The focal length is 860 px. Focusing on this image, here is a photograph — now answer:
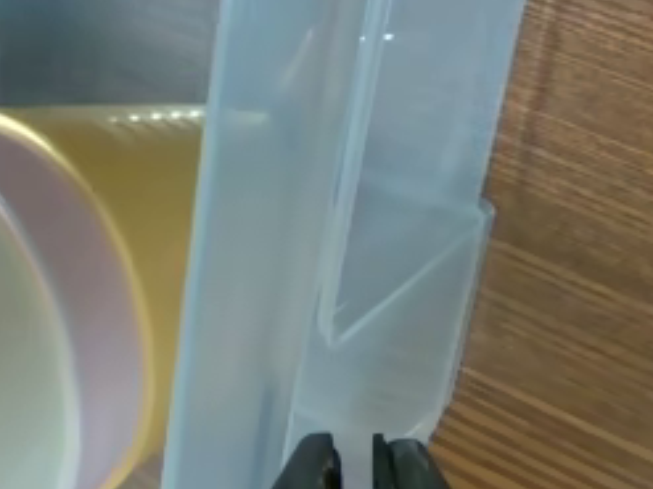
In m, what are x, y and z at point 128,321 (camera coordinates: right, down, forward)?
(-0.032, 0.012, 0.146)

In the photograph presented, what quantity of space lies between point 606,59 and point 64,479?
135mm

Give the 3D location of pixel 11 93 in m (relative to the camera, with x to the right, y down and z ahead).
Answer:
(-0.100, -0.049, 0.278)

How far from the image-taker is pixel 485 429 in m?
0.227

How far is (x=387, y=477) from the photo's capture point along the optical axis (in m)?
0.083

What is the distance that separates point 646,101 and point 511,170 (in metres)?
0.035

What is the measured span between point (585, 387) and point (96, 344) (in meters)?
0.122

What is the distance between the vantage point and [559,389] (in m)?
0.213

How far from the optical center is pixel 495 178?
204 millimetres

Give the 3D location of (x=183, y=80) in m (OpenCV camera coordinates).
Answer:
(-0.040, -0.046, 0.241)

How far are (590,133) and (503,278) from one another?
1.69 inches

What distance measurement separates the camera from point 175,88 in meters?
0.243

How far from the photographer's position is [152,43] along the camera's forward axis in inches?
9.59

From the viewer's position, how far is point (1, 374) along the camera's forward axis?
12.9 centimetres

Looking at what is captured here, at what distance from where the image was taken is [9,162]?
0.480 ft

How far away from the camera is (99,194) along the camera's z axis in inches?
5.93
